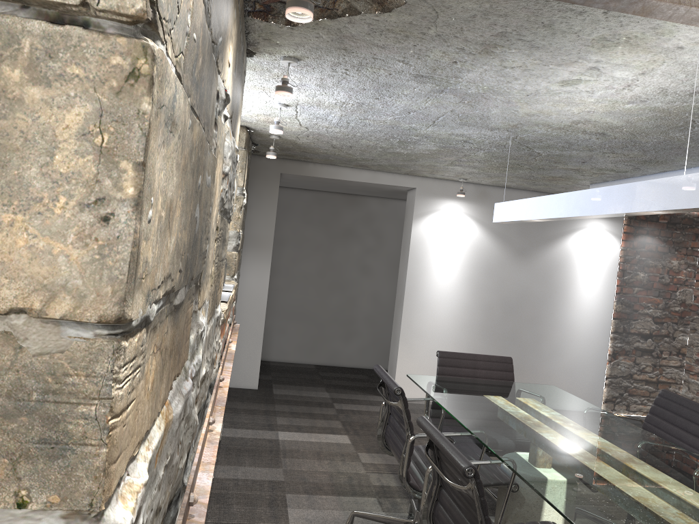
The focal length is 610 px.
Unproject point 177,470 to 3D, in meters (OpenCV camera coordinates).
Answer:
(-0.34, 0.41, 1.19)

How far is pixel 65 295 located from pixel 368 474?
349cm

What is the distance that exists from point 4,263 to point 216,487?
3.08 meters

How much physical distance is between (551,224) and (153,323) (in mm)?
5728

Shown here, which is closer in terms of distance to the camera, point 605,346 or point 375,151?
point 375,151

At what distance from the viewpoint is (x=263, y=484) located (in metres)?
3.45

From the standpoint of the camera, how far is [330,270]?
7.05m

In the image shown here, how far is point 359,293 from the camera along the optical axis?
7115 mm

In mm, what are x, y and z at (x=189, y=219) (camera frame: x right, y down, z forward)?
(-252, -67, 953)

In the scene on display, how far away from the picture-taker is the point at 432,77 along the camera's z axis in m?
2.59

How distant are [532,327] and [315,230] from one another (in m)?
2.63

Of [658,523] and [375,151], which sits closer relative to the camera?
[658,523]

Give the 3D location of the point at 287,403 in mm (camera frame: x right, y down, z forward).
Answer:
(-534, 1224, 5230)

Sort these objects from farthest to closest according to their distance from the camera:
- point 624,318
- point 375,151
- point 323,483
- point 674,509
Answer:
1. point 624,318
2. point 375,151
3. point 323,483
4. point 674,509

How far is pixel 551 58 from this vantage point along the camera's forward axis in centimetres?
220

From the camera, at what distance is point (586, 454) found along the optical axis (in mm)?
2289

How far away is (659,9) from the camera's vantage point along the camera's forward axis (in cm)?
151

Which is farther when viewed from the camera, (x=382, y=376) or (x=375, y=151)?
(x=375, y=151)

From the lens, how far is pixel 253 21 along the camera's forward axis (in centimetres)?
215

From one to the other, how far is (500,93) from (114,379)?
2479 mm

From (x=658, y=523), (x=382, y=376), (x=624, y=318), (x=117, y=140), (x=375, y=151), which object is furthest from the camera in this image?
(x=624, y=318)

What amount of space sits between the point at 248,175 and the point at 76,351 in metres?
4.91

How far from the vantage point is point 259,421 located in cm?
463
